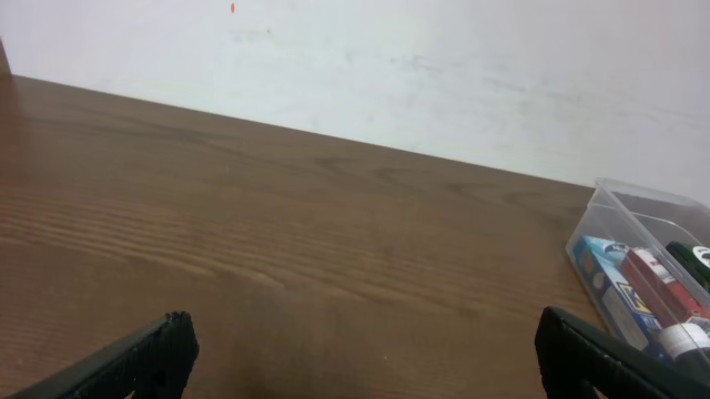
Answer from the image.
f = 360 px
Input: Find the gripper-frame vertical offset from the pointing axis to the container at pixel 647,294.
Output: down 6.1 inches
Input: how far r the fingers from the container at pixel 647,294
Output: 14.6 inches
